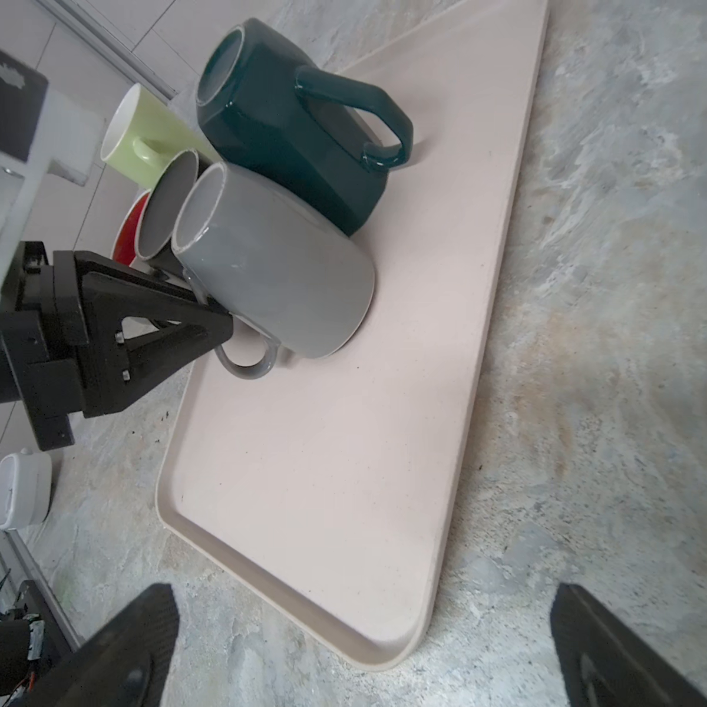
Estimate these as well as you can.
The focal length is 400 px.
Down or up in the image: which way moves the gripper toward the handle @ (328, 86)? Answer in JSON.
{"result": "up"}
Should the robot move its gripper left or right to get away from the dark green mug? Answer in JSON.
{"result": "right"}
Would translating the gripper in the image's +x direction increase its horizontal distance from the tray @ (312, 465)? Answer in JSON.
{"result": true}
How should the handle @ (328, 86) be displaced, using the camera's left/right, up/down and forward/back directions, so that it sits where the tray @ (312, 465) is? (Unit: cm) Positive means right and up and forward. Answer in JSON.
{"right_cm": -1.3, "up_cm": -20.8, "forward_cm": 3.5}
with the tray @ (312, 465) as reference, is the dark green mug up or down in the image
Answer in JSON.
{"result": "up"}
